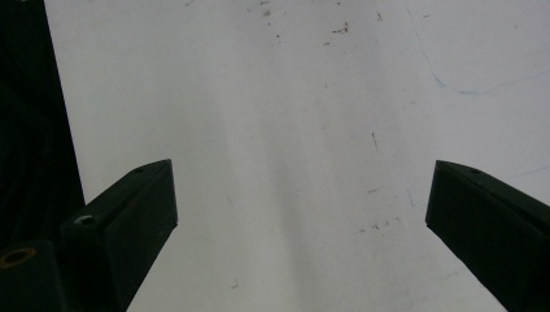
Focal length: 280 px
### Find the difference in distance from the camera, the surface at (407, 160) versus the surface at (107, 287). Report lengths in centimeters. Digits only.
16.1

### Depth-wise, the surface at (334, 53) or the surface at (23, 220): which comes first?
surface at (334, 53)

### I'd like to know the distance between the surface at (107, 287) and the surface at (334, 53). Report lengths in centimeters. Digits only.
22.3

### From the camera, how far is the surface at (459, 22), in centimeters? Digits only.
23.5

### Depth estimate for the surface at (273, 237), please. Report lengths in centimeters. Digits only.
21.8

